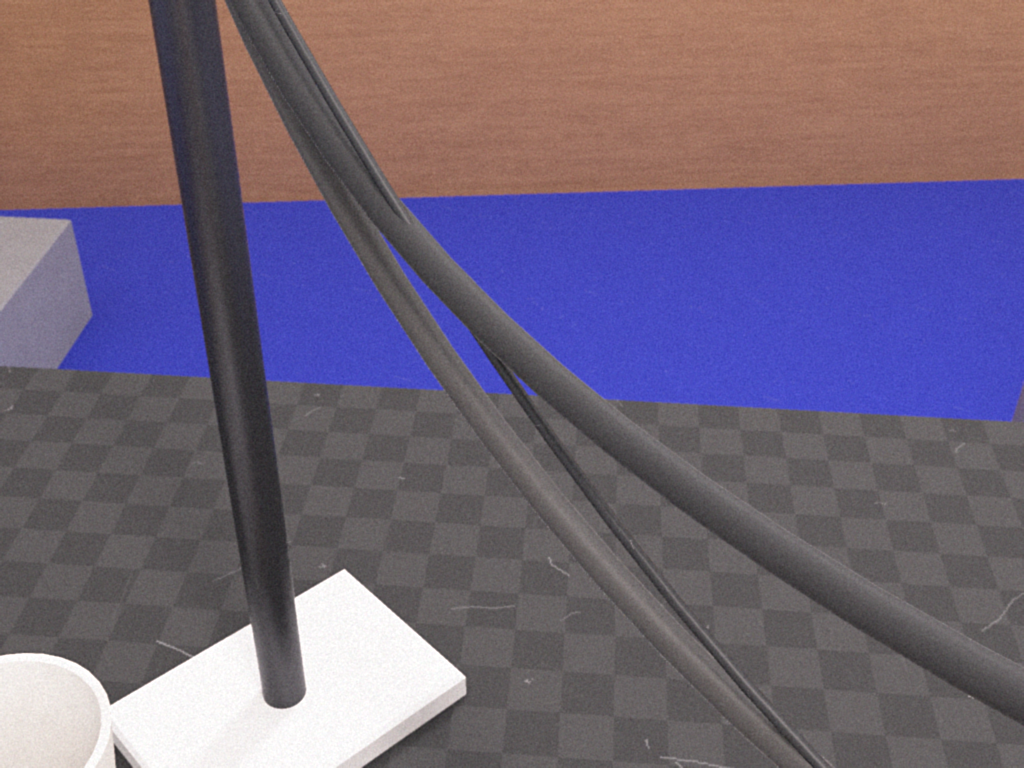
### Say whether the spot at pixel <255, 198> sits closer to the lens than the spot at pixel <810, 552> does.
No.

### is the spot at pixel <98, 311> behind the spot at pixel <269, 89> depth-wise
Yes.

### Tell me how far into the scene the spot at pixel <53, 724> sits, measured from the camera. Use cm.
Approximately 44.5 centimetres.

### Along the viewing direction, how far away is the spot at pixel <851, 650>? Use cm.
Approximately 56.2 centimetres.

